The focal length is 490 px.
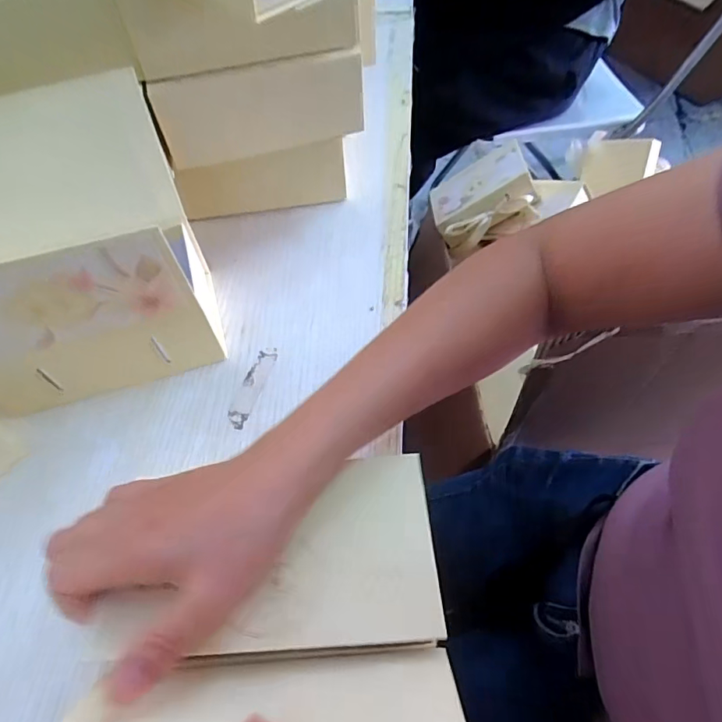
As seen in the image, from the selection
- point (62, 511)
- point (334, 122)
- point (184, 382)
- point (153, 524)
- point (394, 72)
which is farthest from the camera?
point (394, 72)

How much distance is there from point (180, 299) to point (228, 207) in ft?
0.57

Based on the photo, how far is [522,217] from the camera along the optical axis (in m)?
0.84

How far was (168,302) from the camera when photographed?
32.3cm

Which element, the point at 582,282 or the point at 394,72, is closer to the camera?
the point at 582,282

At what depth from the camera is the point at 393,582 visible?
221mm

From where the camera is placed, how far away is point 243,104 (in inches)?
15.75

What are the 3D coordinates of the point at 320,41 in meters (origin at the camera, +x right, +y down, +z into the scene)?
(-0.029, -0.226, 0.382)

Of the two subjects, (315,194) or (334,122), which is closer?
(334,122)

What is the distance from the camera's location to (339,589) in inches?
8.60

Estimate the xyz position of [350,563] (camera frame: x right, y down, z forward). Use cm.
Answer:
(-0.5, 10.0, 22.7)

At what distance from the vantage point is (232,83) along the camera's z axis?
38.7cm

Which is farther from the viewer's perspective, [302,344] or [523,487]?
[523,487]

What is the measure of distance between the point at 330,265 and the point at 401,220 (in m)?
0.09

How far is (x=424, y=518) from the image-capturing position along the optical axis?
241 mm

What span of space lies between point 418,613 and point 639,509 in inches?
9.03

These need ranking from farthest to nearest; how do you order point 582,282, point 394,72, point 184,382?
1. point 394,72
2. point 184,382
3. point 582,282

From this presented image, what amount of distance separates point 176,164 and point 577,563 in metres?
0.47

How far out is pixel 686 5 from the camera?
1518mm

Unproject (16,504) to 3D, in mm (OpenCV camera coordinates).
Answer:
(-237, 100, 322)

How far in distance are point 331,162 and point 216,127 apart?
101 millimetres

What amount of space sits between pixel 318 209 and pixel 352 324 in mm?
139

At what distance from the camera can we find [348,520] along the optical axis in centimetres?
24.1
